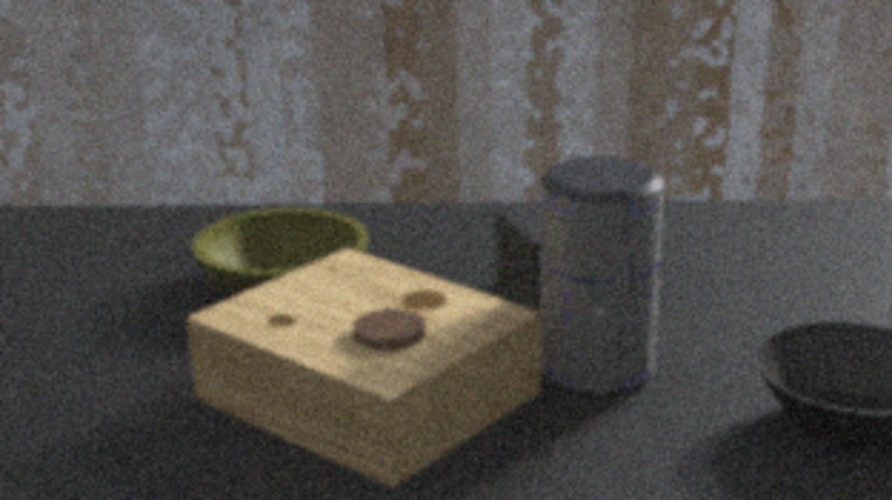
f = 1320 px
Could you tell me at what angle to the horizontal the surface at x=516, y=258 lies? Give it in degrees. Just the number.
90

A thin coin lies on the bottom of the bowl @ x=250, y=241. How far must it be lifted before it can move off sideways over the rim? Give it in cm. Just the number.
3.0

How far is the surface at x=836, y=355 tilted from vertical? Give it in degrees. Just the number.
35

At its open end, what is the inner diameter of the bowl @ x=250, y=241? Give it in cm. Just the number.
10.1

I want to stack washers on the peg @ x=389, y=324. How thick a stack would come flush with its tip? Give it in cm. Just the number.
0.6

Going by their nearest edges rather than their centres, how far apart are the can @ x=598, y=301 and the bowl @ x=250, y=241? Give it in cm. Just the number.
14.3

